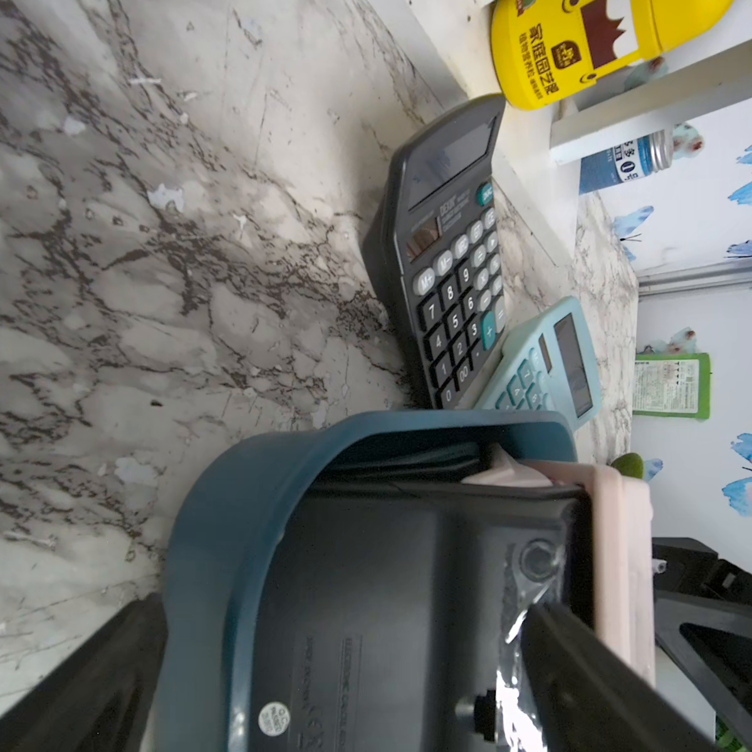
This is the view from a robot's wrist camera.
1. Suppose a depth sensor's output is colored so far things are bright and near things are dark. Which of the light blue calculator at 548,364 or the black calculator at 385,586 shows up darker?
the black calculator
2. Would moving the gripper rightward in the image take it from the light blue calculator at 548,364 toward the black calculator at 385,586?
no
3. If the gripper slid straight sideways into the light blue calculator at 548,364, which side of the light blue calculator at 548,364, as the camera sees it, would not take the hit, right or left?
right
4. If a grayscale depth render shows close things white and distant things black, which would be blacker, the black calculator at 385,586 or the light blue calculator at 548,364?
the light blue calculator
